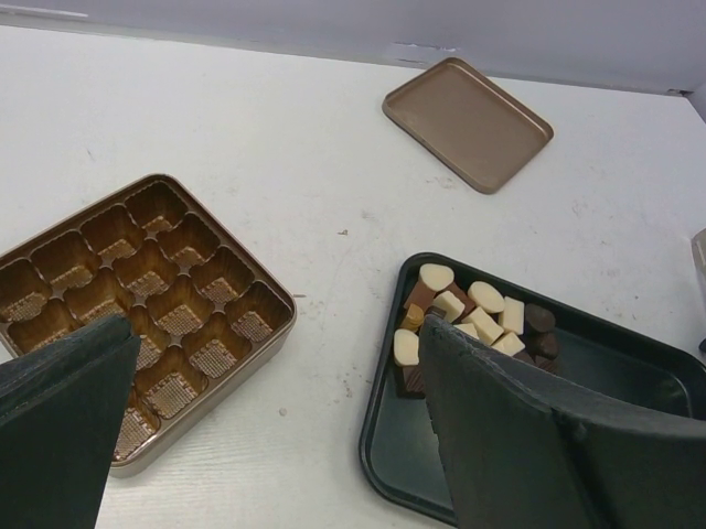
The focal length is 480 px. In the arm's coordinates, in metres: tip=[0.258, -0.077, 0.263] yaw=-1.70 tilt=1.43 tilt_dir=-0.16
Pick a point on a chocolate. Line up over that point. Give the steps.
Chocolate: pixel (539, 319)
Going straight down, the gripper lands at: (211, 460)
Error right in the image: about 0.309 m
Error up in the image: about 0.142 m
Image right, in the arm's axes = (cos(yaw), sin(yaw)) = (cos(-1.70), sin(-1.70)) = (-0.129, -0.992)
Image up, in the arm's axes = (-sin(yaw), cos(yaw)) = (0.992, -0.129)
Move = error right * image right + error up * image up = 0.309 * (-0.129, -0.992) + 0.142 * (0.992, -0.129) = (0.101, -0.325) m
Goal = tip + move = (0.258, -0.077) + (0.101, -0.325) = (0.359, -0.402) m
Length of the move = sqrt(0.101^2 + (-0.325)^2) = 0.340 m
Lined up before the move (within 0.02 m)? 0.340 >= 0.02, so no
